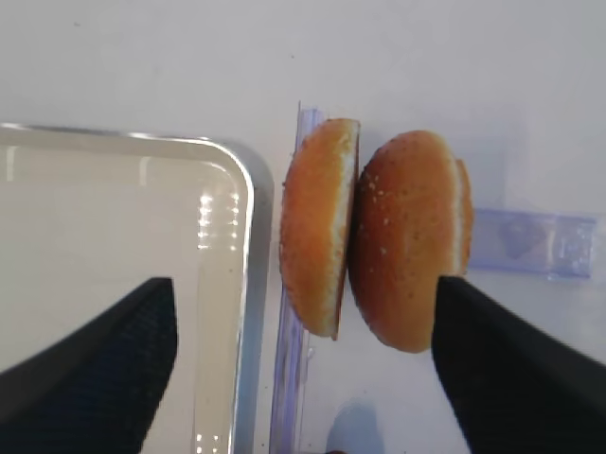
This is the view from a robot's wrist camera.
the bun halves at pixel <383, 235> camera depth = 17.2 centimetres
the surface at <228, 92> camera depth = 26.0 centimetres
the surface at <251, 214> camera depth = 24.7 centimetres
